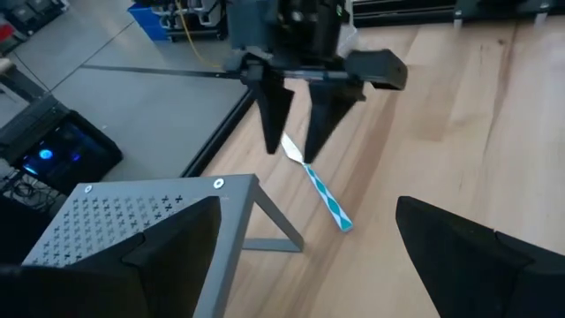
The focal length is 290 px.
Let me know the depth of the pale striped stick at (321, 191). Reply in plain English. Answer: Looking through the camera, the pale striped stick at (321, 191) is about 377 mm away.
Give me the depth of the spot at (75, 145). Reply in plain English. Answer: The spot at (75, 145) has a depth from the camera of 1979 mm.
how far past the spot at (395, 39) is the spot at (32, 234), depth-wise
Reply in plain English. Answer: The camera's distance to the spot at (32, 234) is greater than its distance to the spot at (395, 39) by 1409 mm.
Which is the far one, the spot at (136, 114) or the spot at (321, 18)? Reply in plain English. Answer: Between the spot at (136, 114) and the spot at (321, 18), the one lying at greater depth is the spot at (136, 114).
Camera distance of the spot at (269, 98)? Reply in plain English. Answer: The spot at (269, 98) has a depth from the camera of 285 mm.
